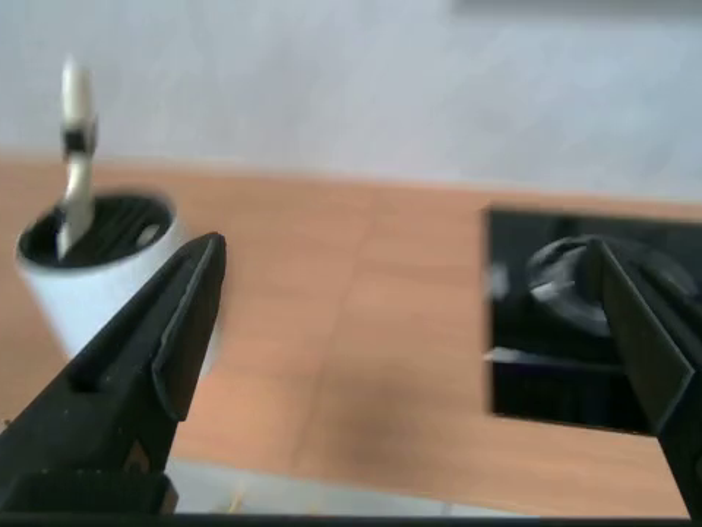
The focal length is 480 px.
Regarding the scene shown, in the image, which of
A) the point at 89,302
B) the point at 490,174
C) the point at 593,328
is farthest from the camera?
the point at 490,174

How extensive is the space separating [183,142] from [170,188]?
9.6 cm

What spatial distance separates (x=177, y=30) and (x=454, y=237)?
0.58 m

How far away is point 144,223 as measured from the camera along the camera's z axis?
1.640 ft

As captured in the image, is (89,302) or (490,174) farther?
(490,174)

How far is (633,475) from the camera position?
0.46 meters

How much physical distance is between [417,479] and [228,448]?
0.20 m

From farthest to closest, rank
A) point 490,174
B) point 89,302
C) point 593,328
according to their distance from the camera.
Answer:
point 490,174
point 593,328
point 89,302

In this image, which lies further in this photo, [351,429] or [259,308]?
[259,308]

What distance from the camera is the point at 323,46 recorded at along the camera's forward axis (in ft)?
2.56

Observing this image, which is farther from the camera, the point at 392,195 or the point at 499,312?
the point at 392,195

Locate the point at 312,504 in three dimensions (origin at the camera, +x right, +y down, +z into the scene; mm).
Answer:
(-36, 226, 449)

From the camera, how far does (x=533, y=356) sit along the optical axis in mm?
584

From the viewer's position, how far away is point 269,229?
841 mm

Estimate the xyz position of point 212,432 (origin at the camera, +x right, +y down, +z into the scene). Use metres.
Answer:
(-0.149, 0.182, 0.522)

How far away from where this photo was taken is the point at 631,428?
1.635 ft

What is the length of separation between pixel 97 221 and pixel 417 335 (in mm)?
394

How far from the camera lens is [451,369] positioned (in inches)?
22.61

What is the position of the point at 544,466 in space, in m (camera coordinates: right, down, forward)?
(0.194, 0.203, 0.470)

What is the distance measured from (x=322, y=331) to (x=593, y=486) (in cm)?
35.4

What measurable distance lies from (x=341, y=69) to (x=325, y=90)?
47mm

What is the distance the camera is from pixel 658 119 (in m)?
0.74

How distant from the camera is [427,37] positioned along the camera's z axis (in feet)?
2.42
